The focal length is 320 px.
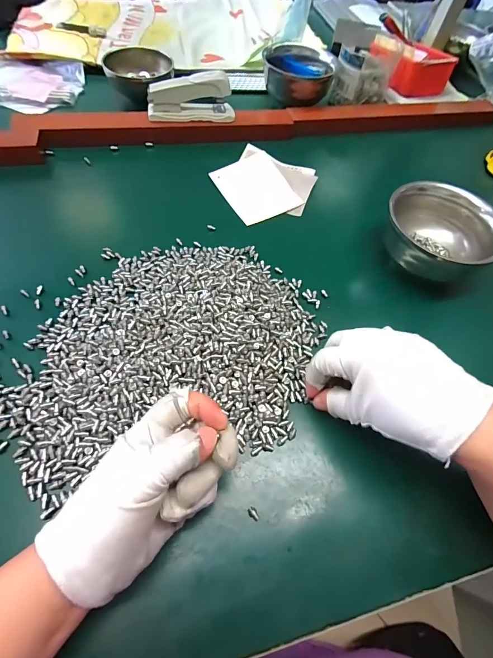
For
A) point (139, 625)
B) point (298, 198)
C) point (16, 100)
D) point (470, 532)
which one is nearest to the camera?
point (139, 625)

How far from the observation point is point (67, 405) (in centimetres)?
26.2

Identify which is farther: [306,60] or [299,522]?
[306,60]

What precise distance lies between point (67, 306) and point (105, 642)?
26.4 centimetres

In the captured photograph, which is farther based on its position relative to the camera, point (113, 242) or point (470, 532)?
point (113, 242)

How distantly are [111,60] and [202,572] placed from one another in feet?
2.231

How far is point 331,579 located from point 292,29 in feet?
2.734

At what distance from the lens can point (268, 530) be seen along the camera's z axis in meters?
0.235

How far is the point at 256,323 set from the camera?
311 mm

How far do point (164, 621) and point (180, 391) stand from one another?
0.150m

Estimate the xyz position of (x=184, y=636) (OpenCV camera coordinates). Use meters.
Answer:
(-0.040, 0.199, 0.205)

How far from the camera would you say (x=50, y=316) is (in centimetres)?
30.9

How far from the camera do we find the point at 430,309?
0.405 m

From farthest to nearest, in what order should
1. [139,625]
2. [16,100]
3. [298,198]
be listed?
1. [16,100]
2. [298,198]
3. [139,625]

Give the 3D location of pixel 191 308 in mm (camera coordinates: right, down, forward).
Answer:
(-55, -21, 316)

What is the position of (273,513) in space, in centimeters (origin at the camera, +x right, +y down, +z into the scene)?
(2.0, 14.0, 24.1)

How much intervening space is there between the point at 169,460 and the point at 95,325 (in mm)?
184

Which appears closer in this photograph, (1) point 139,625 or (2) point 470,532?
(1) point 139,625

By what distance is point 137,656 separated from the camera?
7.88 inches

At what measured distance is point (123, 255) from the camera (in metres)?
0.357

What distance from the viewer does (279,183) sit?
0.439m

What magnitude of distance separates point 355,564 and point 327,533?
2.6cm

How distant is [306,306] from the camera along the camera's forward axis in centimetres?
34.4
